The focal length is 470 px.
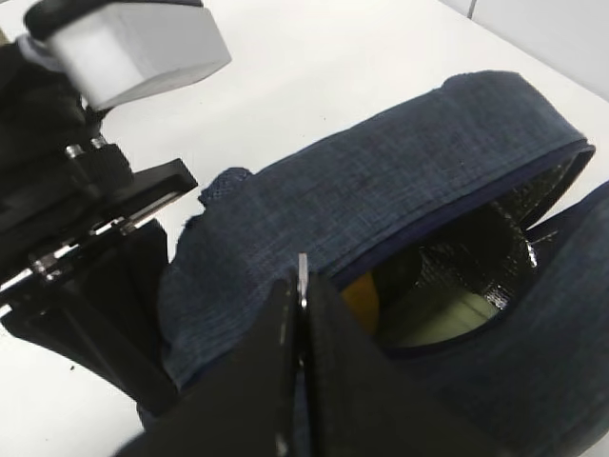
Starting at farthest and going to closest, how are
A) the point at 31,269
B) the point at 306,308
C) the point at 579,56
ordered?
the point at 579,56 → the point at 31,269 → the point at 306,308

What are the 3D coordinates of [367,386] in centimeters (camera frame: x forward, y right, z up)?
(7.3, 0.9, -2.7)

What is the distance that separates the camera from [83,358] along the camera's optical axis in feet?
0.59

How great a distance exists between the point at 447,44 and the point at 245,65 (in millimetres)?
229

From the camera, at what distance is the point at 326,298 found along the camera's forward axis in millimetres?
103

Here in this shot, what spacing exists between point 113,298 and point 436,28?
49.3 centimetres

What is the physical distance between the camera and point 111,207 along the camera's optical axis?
7.54 inches

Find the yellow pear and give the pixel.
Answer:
(361, 299)

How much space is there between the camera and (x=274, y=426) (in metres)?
0.06

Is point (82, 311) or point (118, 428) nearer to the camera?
point (82, 311)

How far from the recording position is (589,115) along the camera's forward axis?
450mm

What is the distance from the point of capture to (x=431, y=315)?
0.34m

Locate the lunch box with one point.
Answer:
(455, 321)

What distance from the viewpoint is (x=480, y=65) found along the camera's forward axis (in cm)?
50.3

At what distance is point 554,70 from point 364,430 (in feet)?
1.72

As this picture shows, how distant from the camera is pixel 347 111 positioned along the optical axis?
1.559ft

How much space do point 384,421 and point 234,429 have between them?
0.065 feet

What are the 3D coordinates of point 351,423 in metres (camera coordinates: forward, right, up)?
(0.063, 0.006, -0.028)

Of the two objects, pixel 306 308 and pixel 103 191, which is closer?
pixel 306 308
